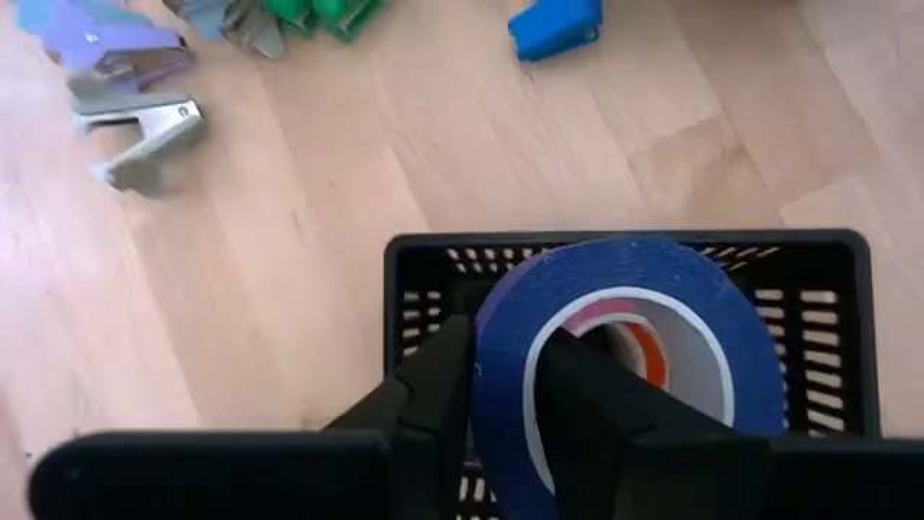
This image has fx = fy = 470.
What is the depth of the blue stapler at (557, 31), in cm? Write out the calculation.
Physical span: about 3.9 cm
Edge pixels: (510, 31), (599, 31)
Apparent span = 599 - 510 = 89 px
Distance from the camera = focal length * physical span / apparent span = 470 * 3.9 / 89 = 20.6 cm
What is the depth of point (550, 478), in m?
0.088
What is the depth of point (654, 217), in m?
0.204
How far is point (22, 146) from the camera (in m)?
0.245
